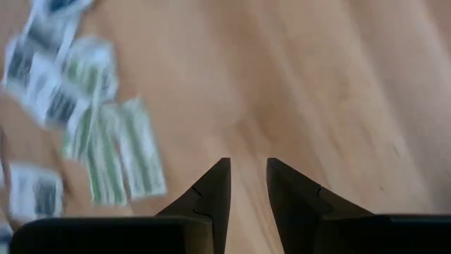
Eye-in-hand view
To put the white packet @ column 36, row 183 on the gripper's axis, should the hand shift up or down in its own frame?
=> Down.
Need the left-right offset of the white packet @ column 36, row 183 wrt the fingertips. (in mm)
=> Left 192 millimetres.
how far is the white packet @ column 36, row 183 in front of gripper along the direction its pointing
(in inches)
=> 3.3 inches.
